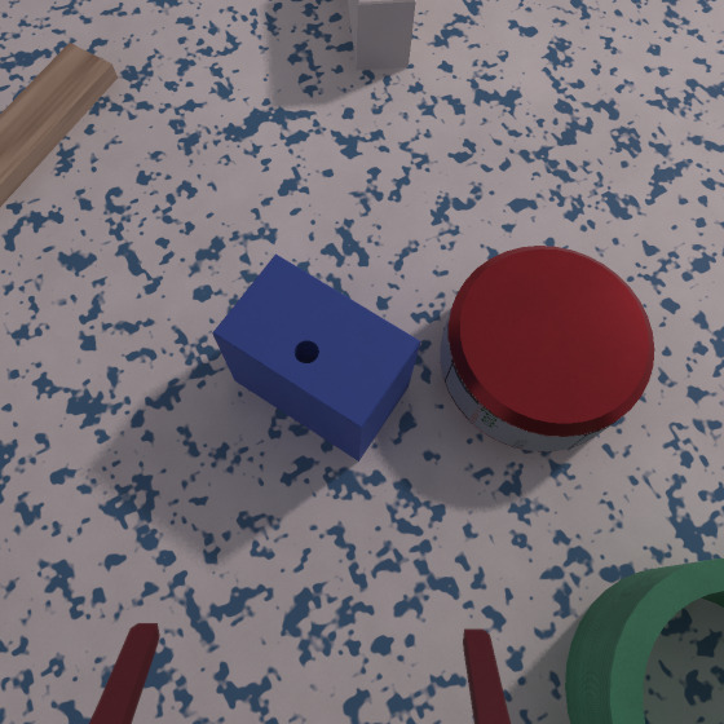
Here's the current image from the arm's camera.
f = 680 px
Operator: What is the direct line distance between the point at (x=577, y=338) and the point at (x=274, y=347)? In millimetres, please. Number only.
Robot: 122
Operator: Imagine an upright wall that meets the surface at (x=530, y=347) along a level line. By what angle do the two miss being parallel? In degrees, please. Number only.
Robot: 90
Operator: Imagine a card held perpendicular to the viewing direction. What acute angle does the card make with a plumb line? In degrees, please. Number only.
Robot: 69
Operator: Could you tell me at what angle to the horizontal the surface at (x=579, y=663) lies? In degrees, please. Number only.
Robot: 90
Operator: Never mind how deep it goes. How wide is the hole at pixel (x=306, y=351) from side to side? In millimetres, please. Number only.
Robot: 9
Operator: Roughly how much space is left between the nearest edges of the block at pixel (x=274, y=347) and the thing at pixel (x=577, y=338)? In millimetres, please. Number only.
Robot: 15
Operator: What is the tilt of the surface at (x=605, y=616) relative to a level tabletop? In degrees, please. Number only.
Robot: 90
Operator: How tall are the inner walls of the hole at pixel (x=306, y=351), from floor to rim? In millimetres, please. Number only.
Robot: 16
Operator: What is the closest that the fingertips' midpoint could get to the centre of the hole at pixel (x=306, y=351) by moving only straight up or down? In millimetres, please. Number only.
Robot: 95
